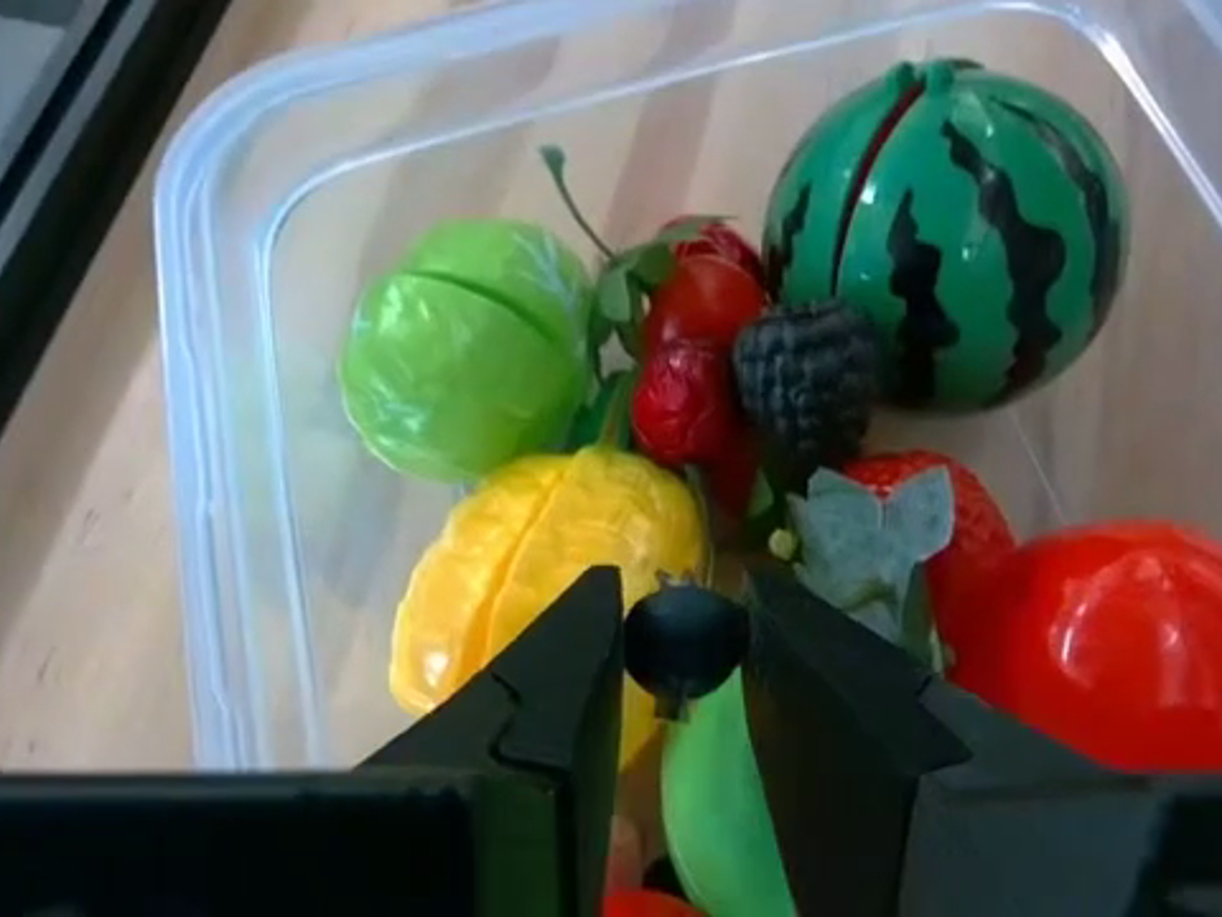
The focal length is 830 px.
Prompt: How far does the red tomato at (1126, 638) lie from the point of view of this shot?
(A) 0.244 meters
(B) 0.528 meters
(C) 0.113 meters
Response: C

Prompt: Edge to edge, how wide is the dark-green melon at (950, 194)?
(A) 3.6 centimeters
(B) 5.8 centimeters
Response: B

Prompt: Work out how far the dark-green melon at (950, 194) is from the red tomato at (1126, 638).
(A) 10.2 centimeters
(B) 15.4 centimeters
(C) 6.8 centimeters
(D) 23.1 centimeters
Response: C

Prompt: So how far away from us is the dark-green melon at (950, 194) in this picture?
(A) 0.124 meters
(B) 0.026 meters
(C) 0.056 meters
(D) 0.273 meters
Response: A

